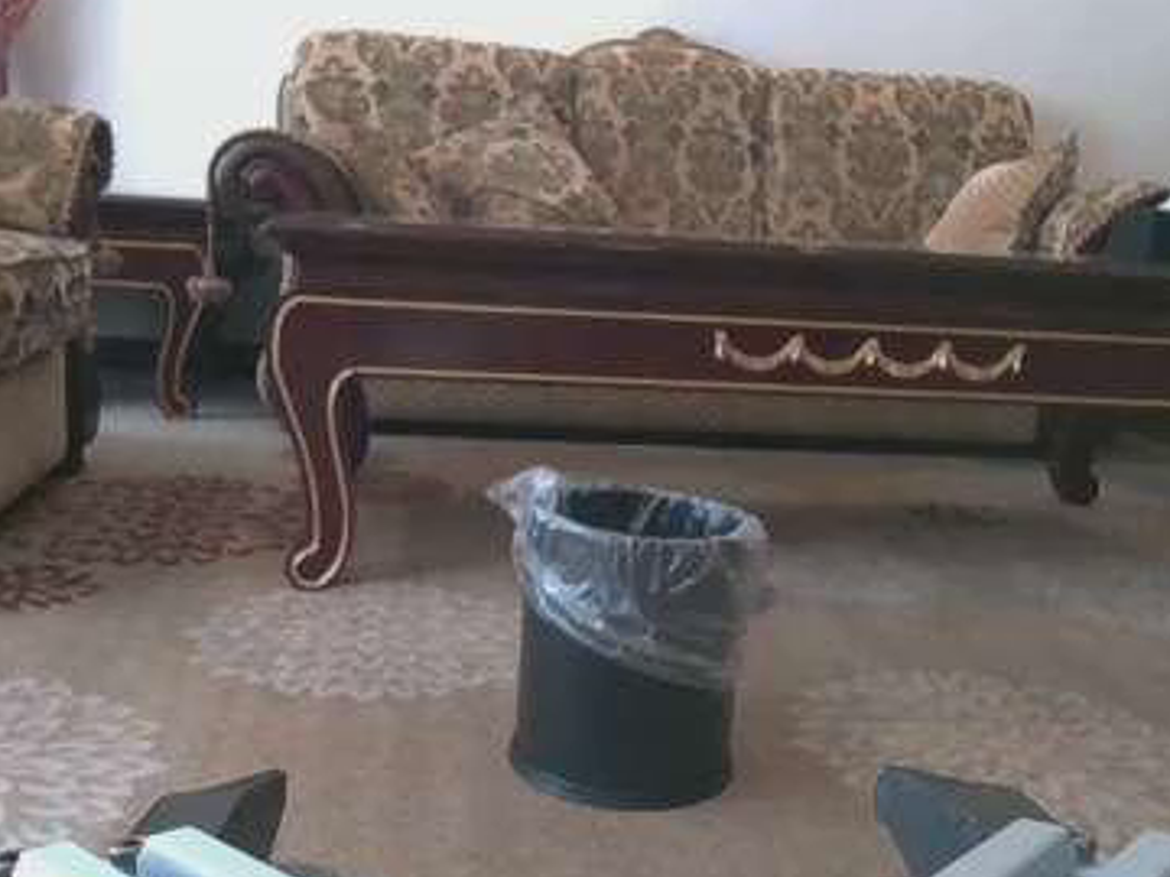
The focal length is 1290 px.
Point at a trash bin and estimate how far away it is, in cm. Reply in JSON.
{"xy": [638, 579], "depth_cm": 114.9}
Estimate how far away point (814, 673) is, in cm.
158.7
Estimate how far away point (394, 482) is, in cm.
249.7
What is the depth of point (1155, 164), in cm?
383.5
